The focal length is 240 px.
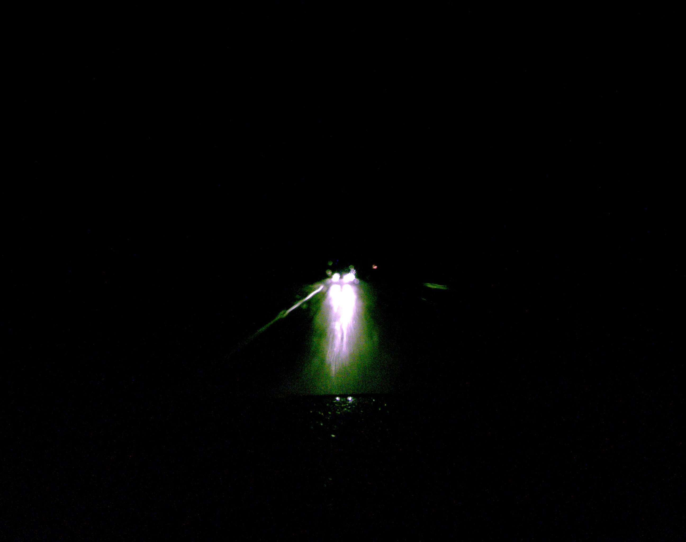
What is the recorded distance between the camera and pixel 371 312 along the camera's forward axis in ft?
31.0

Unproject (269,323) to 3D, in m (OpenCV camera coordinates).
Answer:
(-2.33, 1.56, 7.50)

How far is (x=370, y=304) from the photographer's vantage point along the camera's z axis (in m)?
11.7

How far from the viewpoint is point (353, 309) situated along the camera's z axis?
34.6 ft

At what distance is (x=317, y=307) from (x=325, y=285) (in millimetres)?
17168

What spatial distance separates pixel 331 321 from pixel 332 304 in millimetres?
4199

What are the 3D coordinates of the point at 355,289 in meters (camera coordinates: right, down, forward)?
(0.94, 1.41, 21.00)

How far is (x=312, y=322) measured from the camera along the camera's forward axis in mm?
8150

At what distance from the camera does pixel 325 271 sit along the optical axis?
7832 cm

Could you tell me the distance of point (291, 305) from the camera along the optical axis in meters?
10.4

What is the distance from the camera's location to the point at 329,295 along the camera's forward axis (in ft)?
54.6

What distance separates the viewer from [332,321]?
815 cm

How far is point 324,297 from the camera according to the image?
606 inches

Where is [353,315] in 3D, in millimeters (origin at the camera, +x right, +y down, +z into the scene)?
(339, 1563, 9111)
